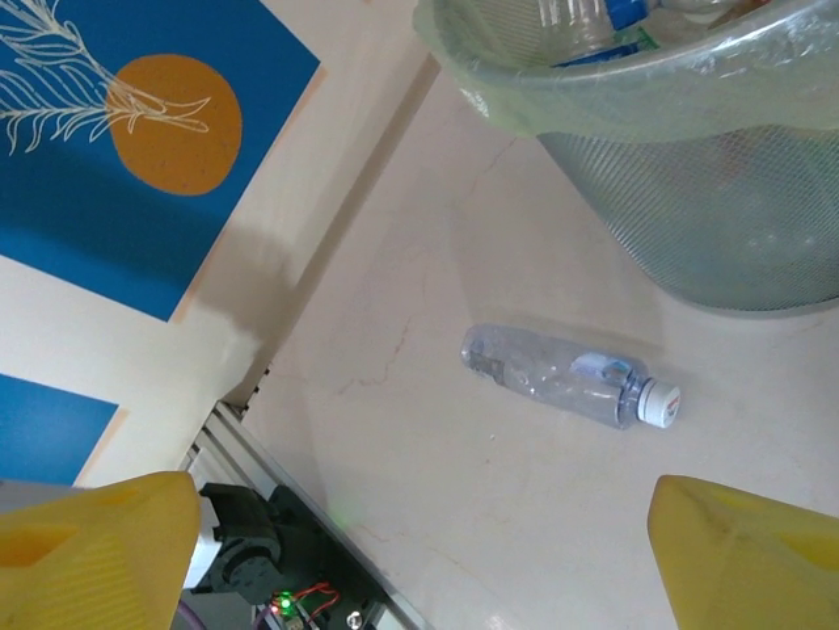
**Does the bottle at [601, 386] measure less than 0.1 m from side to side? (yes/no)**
yes

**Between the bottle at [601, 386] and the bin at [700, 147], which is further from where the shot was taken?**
The bottle.

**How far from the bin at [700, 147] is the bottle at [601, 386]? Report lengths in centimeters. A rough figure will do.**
My estimate is 22 cm.

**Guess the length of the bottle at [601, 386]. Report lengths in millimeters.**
Roughly 190 mm.

